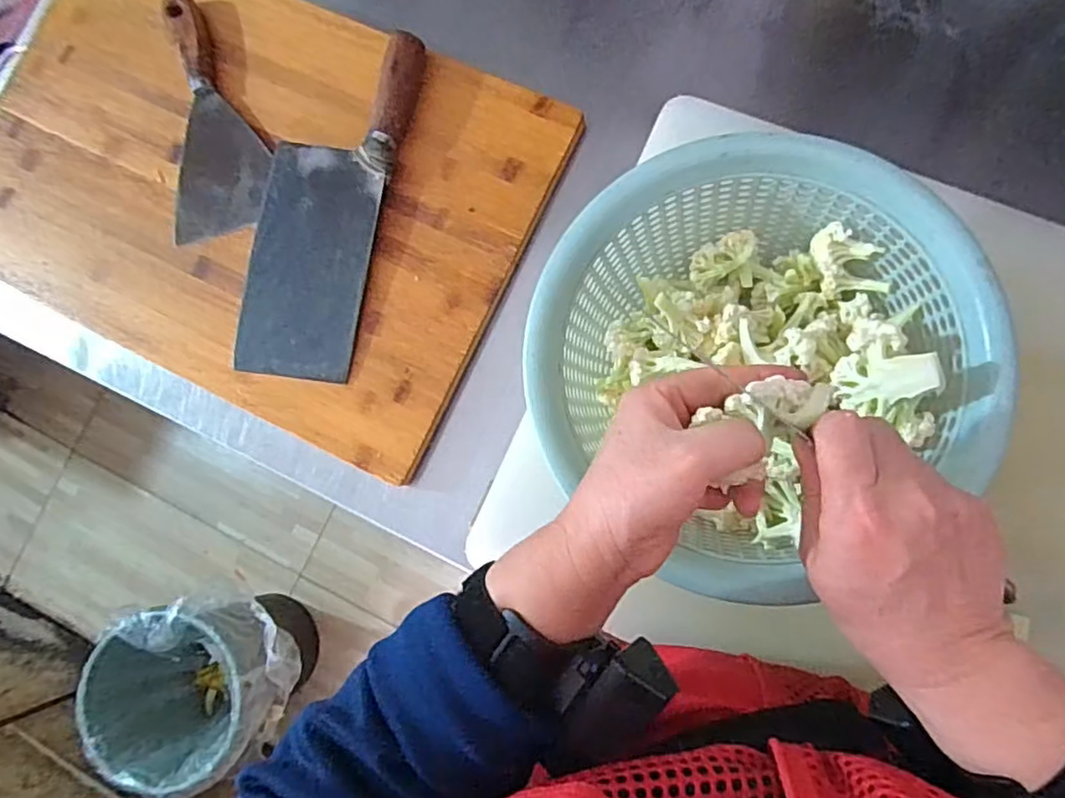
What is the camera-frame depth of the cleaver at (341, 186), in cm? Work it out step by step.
Opposite edges: (397, 32), (308, 380)
Actual size across the line of sight ≈ 29.2 cm
Size in pixels = sqrt((397 - 308)^2 + (380 - 32)^2) = 359 px
Focal length ≈ 630 px
Depth = focal length * actual size / size in pixels = 630 * 29.2 / 359 = 51.2 cm
